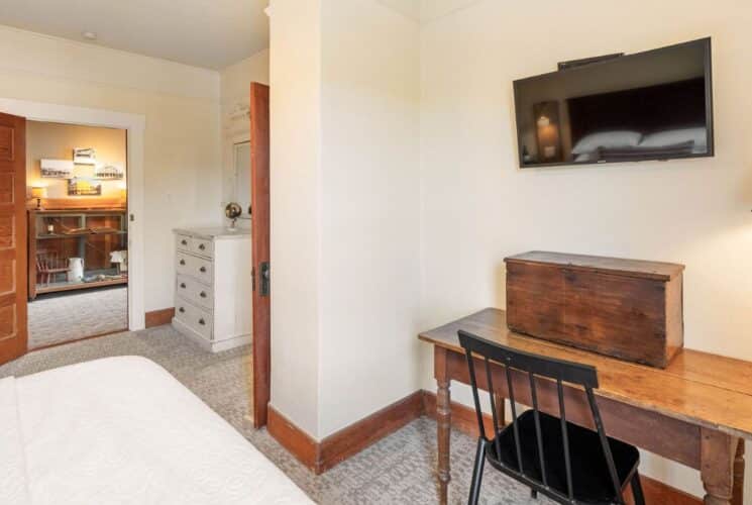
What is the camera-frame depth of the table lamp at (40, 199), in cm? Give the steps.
Opposite edges: (39, 185), (39, 210)
Physical size across the view: about 36.0 cm
Size in the image = 210 - 185 = 25 px
Focal length: about 420 px
Depth = focal length * physical size / size in the image = 420 * 36.0 / 25 = 604.8 cm
